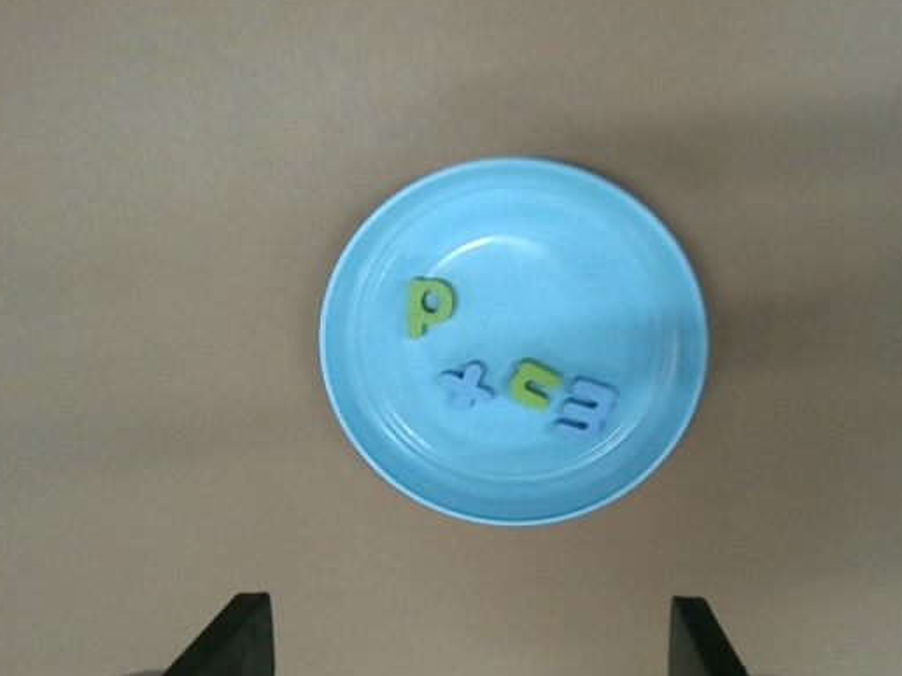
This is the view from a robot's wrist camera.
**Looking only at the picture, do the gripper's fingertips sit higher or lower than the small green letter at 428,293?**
Lower

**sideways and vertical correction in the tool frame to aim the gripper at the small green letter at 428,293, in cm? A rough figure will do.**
Left by 4 cm / up by 9 cm

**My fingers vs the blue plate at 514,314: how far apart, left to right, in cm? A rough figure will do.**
Right by 1 cm

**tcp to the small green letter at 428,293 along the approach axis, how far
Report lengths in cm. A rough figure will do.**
20 cm

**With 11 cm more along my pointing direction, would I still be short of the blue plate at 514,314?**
Yep

